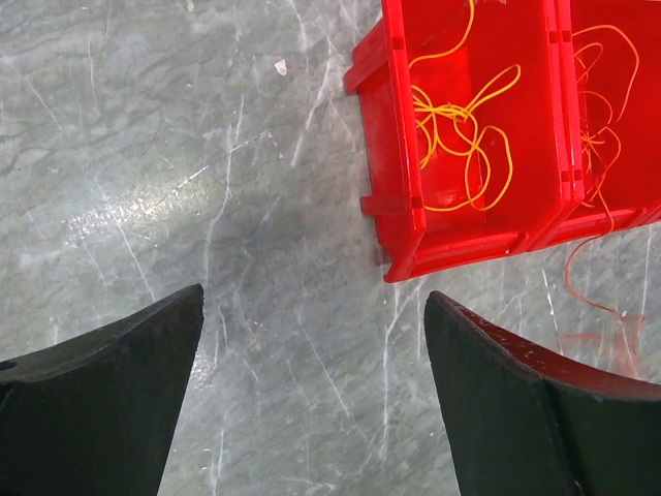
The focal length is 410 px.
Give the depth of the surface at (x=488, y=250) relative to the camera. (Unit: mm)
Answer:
299
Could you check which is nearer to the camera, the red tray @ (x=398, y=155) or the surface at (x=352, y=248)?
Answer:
red tray @ (x=398, y=155)
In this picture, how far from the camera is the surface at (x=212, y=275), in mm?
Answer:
280
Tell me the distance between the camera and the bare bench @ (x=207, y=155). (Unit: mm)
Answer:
273
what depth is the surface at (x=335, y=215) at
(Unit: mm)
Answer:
304
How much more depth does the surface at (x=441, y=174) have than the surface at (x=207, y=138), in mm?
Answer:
51
